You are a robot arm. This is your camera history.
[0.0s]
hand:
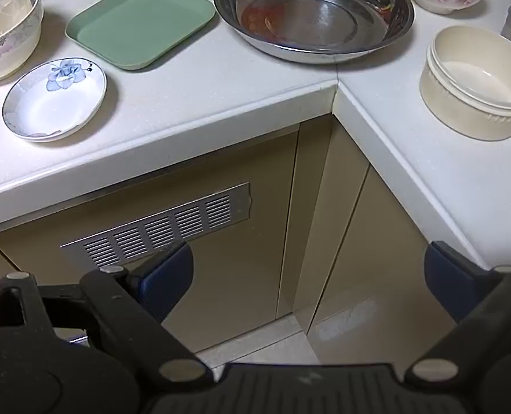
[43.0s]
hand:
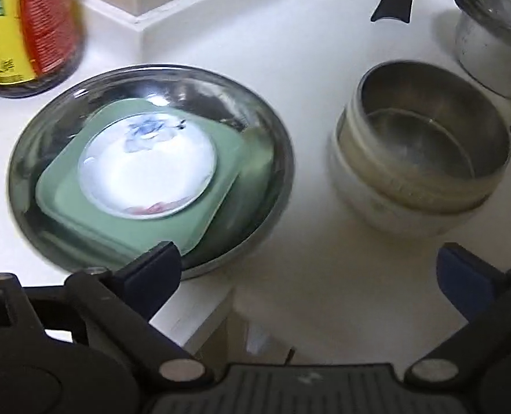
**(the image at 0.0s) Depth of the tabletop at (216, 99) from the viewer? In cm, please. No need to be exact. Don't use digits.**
thirty-six centimetres

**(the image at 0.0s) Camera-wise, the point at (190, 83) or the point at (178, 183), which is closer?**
the point at (190, 83)

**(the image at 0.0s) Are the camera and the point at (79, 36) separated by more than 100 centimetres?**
no

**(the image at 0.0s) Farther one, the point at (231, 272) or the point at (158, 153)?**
the point at (231, 272)

